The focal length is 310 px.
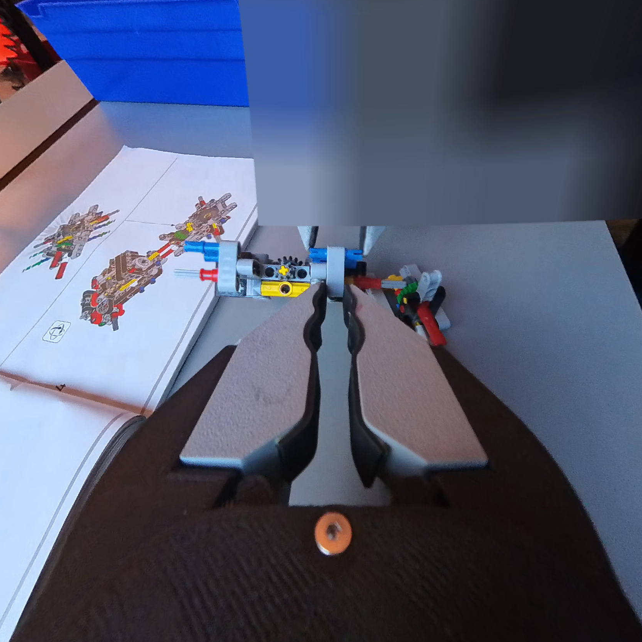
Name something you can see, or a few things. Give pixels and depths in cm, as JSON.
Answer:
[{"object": "grey table", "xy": [527, 346], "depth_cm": 18.4}, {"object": "blue bin", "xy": [145, 45], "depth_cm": 35.8}, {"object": "open instruction booklet", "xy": [86, 306], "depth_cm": 24.2}]

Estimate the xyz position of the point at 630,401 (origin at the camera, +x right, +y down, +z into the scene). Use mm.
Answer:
(168, 43, 160)

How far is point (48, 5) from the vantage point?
1.150ft

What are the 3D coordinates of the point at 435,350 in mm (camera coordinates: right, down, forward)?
(35, 9, 92)

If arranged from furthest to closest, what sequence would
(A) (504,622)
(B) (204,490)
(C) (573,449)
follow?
(C) (573,449), (B) (204,490), (A) (504,622)

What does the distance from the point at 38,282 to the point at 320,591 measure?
1.054 ft

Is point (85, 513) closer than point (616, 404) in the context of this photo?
Yes

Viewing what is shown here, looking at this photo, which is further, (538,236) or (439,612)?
(538,236)

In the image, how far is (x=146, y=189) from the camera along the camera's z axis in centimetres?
31.5

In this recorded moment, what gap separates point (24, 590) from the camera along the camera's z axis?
14.1 centimetres

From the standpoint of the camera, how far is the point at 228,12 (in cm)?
30.3

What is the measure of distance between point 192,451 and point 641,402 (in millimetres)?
220

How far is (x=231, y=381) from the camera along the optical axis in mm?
84

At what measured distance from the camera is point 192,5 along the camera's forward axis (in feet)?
1.006

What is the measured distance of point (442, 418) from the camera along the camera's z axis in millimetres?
72

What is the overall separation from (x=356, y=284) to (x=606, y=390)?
0.151 m

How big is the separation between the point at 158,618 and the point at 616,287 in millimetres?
272

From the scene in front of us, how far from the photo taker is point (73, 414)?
0.597 ft
